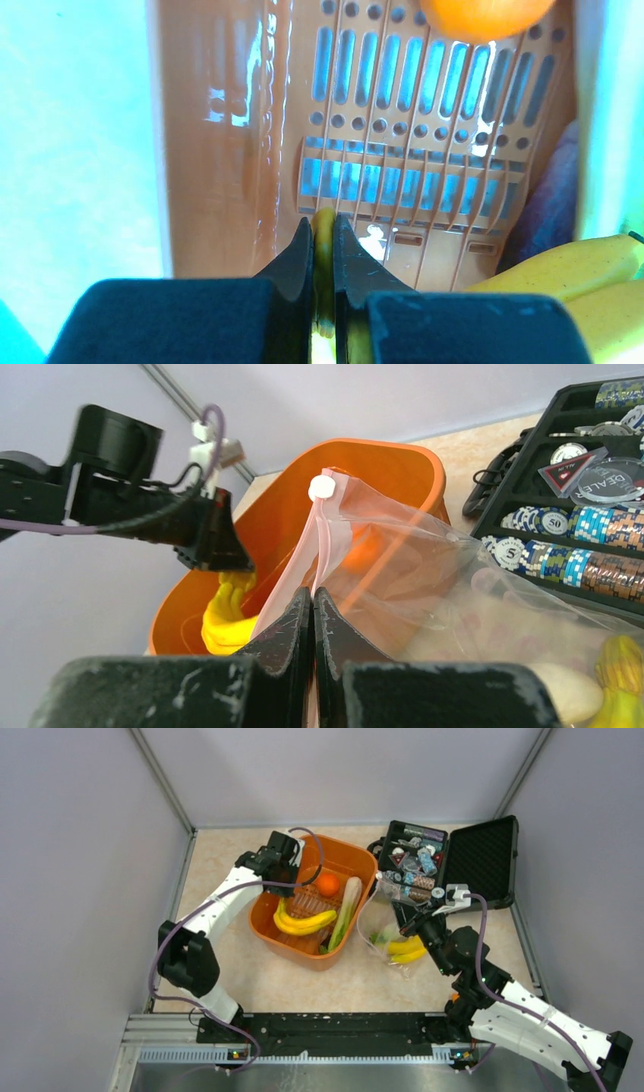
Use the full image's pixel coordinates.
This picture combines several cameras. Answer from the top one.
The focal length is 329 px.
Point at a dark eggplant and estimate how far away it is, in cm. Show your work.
Pixel: (550, 205)
Edge pixels: (532, 195), (575, 217)
Apparent size = sqrt((575 - 532)^2 + (217 - 195)^2) = 48 px
True size ≈ 3.3 cm
Depth = focal length * true size / apparent size = 329 * 3.3 / 48 = 22.6 cm
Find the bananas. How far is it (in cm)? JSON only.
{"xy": [585, 262], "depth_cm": 15.6}
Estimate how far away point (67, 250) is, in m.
0.324
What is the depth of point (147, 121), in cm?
27.4
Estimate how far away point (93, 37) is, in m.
0.252
